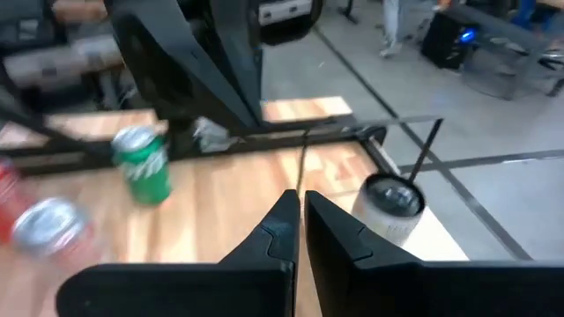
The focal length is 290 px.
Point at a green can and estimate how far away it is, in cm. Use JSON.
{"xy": [142, 158], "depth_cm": 39.8}
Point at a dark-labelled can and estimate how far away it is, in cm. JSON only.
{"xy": [389, 207], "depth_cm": 23.5}
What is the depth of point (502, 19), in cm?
256.1
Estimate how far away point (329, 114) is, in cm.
70.1
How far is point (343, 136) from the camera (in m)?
0.615
